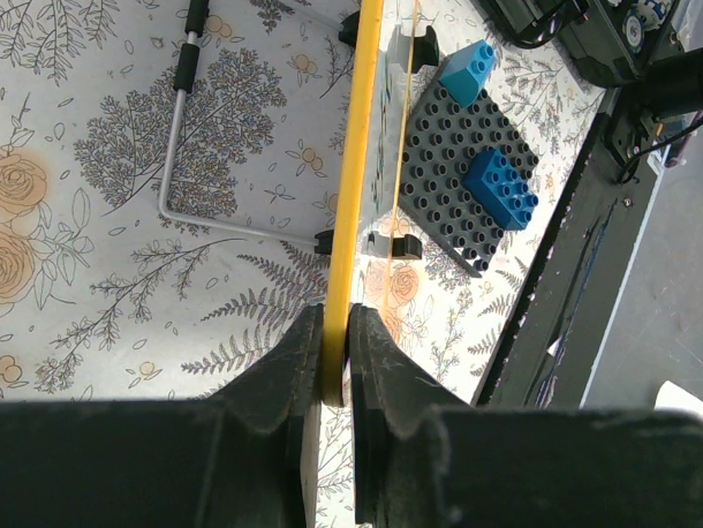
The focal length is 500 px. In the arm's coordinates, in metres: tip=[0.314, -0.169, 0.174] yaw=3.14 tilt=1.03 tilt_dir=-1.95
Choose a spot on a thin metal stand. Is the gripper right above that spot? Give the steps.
Thin metal stand: at (169, 161)
Where the gripper would land: (196, 300)
Gap right in the picture ≈ -0.018 m
Gap up in the picture ≈ 0.078 m
Picture right, in the arm's axes = (cos(yaw), sin(yaw)) = (cos(3.14), sin(3.14)) = (-1.000, 0.002)
Picture up, in the arm's axes = (-sin(yaw), cos(yaw)) = (-0.002, -1.000)
Move = gap right · picture right + gap up · picture up = -0.018 · (-1.000, 0.002) + 0.078 · (-0.002, -1.000) = (0.018, -0.078) m
New position = tip + move = (0.314, -0.169) + (0.018, -0.078) = (0.332, -0.247) m
Distance to move = √(0.018² + (-0.078)²) = 0.080 m
Lined up (within 0.02 m)? 0.080 ≥ 0.02, so no
